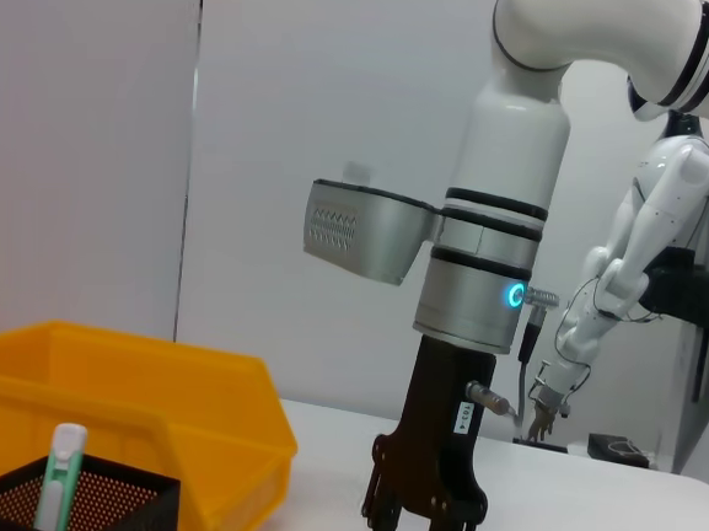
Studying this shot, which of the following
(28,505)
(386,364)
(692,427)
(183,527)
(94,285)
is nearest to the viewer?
(28,505)

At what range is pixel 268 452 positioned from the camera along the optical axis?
53.7 centimetres

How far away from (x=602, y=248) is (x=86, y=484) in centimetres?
193.0

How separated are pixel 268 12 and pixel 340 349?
37.7cm

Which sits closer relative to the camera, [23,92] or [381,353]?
[23,92]

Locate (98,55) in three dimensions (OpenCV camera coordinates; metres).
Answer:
(-0.231, -0.190, 0.682)

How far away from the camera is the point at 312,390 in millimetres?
847

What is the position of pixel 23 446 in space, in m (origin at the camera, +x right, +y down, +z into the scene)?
(-0.197, 0.108, 0.451)

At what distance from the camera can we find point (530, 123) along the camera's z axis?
439 mm

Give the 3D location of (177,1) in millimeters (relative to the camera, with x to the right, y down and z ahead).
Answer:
(-186, -278, 793)

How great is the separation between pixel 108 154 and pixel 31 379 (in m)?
0.242

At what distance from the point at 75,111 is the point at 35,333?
0.687 feet

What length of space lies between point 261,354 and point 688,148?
131.6cm

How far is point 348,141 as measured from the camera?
811 millimetres

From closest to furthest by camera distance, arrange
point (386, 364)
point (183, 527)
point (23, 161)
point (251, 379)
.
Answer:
point (183, 527) → point (251, 379) → point (23, 161) → point (386, 364)

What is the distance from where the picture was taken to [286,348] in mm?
850

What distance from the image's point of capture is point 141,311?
2.652ft

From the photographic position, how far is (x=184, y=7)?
80.8 cm

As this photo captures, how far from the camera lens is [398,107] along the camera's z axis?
796 millimetres

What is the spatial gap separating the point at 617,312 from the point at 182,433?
4.843ft

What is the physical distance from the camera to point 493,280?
427 millimetres

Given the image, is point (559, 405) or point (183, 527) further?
point (559, 405)
